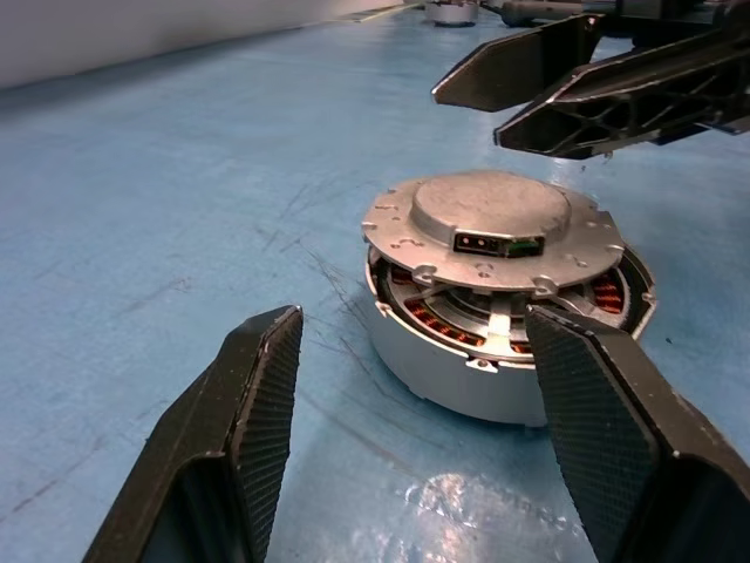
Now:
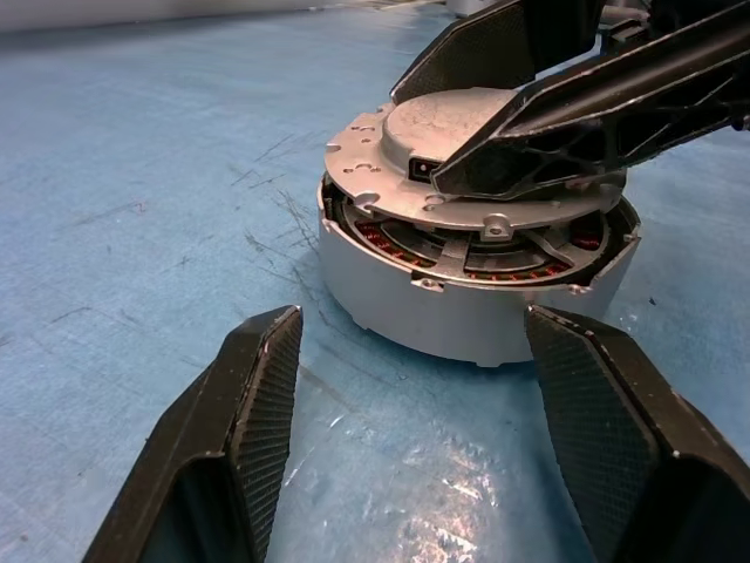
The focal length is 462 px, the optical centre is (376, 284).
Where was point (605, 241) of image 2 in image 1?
[627, 303]
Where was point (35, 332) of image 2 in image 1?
[125, 430]
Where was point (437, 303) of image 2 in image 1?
[492, 382]
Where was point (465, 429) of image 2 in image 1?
[523, 488]
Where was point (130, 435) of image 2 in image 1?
hidden
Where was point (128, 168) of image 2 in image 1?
[161, 240]
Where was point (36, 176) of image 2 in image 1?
[78, 258]
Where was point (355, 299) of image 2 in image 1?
[411, 376]
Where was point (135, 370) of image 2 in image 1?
hidden
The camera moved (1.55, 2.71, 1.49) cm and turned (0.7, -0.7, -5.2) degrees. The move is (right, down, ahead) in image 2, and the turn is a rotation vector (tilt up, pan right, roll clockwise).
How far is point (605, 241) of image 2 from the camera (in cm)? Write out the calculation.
In image 1: (627, 303)
Lens distortion: small
Corrected for the turn = (627, 303) rotated by (-0.7, 0.7, 5.2) degrees = (632, 332)
Parallax in y = 332 - 241 = 91 px
Pixels from centre = 332 - 284 = 48 px
Depth = (focal length * move down - pixels from centre * move ahead) / parallax = (462 * 2.71 - 48 * 1.49) / 91 = (1252.02 - 71.52) / 91 = 1180.5 / 91 = 13.0 cm
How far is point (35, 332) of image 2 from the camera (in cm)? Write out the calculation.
In image 1: (125, 430)
Lens distortion: small
Corrected for the turn = (125, 430) rotated by (-0.7, 0.7, 5.2) degrees = (119, 412)
Parallax in x = 119 - 35 = 84 px
Pixels from centre = 119 - 376 = -257 px
Depth = (focal length * move right - pixels from centre * move ahead) / parallax = (462 * 1.55 - (-257) * 1.49) / 84 = (716.1 - (-382.93)) / 84 = 1099.03 / 84 = 13.1 cm
